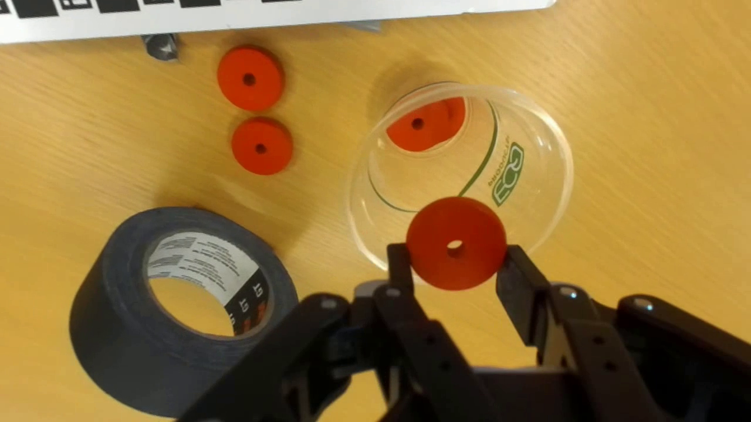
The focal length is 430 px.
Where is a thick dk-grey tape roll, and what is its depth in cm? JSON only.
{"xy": [155, 362], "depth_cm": 20.9}
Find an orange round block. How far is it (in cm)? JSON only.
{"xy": [449, 255], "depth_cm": 17.0}
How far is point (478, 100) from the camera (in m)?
0.266
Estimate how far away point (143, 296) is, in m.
0.219
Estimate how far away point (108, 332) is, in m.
0.210
